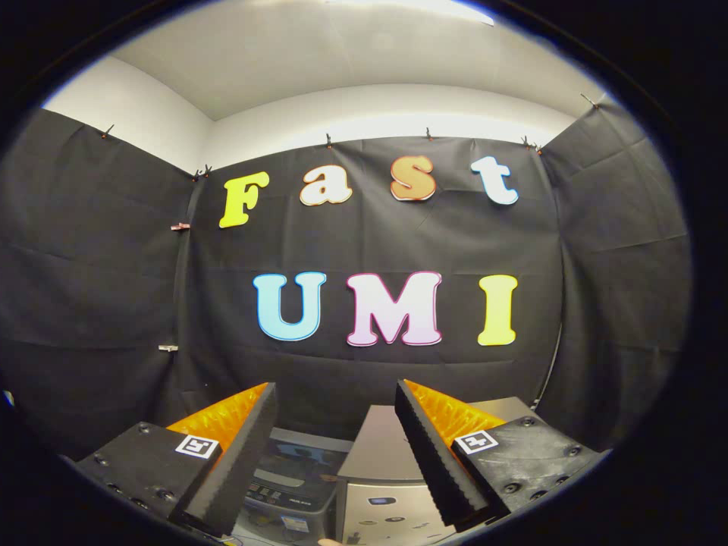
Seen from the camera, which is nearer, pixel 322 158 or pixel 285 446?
pixel 285 446

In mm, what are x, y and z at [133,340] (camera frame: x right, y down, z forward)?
(-1031, 340, 713)

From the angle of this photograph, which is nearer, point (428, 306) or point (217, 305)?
point (428, 306)

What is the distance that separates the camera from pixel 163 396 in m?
0.80

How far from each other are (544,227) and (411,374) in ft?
2.92

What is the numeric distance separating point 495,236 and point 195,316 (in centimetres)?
142.0

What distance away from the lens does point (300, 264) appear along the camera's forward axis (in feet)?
3.25

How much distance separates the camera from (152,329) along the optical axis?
2.745 ft

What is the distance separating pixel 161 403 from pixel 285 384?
74.7cm

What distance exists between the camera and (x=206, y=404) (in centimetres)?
93.2

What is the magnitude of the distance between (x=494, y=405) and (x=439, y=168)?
100.4 centimetres

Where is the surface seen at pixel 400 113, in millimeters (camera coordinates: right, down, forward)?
(268, -1179, 1275)

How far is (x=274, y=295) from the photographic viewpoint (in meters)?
0.98

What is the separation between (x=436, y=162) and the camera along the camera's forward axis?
0.96m

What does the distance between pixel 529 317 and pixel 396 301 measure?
0.56 m

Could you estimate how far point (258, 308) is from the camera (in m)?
0.98

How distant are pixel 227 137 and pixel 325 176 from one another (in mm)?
1269

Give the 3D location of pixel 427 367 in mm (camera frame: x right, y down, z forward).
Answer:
(246, 400, 851)

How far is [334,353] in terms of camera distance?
0.91 m

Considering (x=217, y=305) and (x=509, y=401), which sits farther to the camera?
(x=217, y=305)

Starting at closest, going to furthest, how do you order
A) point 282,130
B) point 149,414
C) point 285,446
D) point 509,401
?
1. point 509,401
2. point 285,446
3. point 149,414
4. point 282,130

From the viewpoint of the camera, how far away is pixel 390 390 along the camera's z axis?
853 millimetres

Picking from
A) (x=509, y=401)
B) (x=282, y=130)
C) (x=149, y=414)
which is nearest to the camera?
(x=509, y=401)
